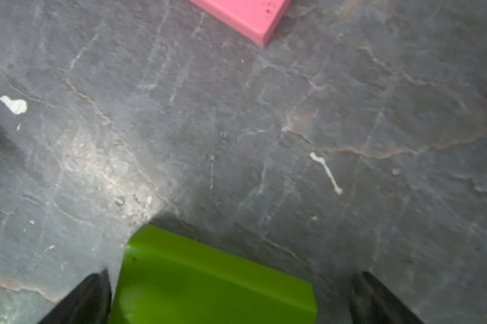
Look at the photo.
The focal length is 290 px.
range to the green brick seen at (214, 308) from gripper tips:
1 centimeter
